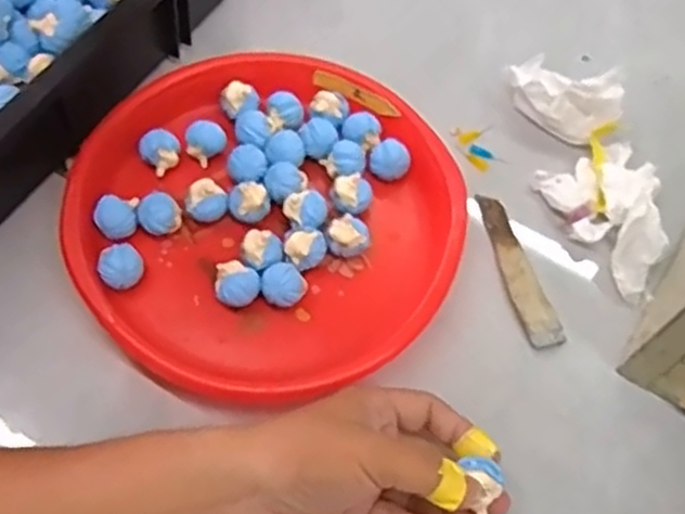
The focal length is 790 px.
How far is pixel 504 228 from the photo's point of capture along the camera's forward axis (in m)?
0.556

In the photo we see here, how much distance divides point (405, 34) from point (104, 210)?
280 millimetres

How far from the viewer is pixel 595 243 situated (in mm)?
543

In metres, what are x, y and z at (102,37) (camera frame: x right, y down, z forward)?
(-0.154, -0.141, 0.503)

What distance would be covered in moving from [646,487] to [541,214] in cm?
19.1

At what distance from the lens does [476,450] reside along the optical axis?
43.4 cm

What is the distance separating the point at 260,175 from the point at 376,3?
0.207 metres

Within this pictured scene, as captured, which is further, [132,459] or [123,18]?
[123,18]

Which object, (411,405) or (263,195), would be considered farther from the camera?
(263,195)

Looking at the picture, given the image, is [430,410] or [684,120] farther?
[684,120]

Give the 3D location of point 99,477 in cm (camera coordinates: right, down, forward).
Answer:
(-11.9, 10.8, 38.2)

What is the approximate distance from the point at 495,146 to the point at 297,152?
149 millimetres

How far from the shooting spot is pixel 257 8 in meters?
0.643

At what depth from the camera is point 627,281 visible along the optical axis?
53.2cm

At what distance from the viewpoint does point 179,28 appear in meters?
0.572

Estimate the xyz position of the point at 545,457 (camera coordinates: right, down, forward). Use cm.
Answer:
(12.1, 11.9, 47.8)

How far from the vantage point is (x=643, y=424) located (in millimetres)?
490

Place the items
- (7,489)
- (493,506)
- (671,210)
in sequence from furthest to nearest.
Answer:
(671,210) → (493,506) → (7,489)

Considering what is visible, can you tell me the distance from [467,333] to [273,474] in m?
0.184

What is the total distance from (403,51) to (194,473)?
376 millimetres

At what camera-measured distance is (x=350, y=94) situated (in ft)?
1.875

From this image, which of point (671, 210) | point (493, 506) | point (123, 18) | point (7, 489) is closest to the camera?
point (7, 489)

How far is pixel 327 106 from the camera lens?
0.561 m
